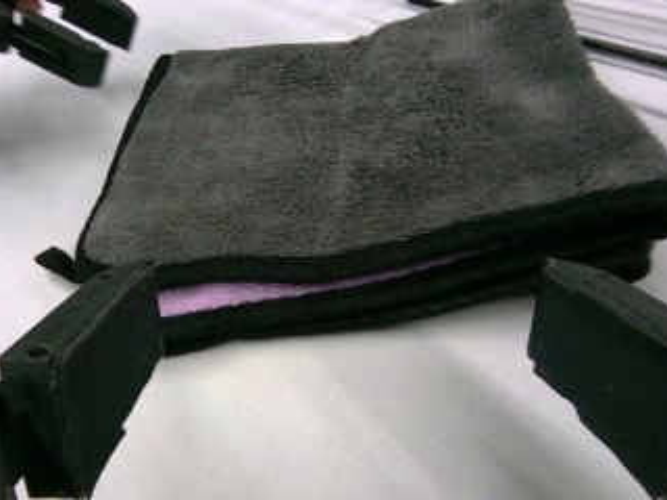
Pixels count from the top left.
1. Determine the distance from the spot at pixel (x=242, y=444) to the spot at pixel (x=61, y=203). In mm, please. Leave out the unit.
171
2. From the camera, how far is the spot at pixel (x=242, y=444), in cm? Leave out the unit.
13.7
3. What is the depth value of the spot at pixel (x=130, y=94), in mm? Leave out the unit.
283
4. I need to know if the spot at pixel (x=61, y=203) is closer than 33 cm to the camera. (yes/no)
Yes
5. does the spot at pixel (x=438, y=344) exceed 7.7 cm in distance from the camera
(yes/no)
Yes
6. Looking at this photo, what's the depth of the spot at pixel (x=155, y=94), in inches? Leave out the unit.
8.8
